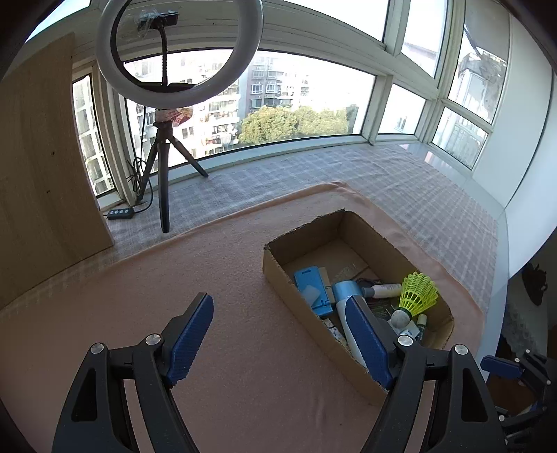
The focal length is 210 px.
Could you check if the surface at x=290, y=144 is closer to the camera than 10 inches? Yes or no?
No.
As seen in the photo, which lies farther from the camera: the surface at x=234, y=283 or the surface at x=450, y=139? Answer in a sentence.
Ranking the surface at x=234, y=283 and the surface at x=450, y=139 by depth, the farther comes out as the surface at x=450, y=139.
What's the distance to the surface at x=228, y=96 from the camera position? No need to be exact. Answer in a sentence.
From the lens, the surface at x=228, y=96 is about 17 inches away.
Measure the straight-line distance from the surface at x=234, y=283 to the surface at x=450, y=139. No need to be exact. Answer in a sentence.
The distance separating the surface at x=234, y=283 and the surface at x=450, y=139 is roughly 64 inches.
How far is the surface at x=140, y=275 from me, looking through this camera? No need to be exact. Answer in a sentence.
From where the picture was taken, the surface at x=140, y=275 is about 11 inches away.
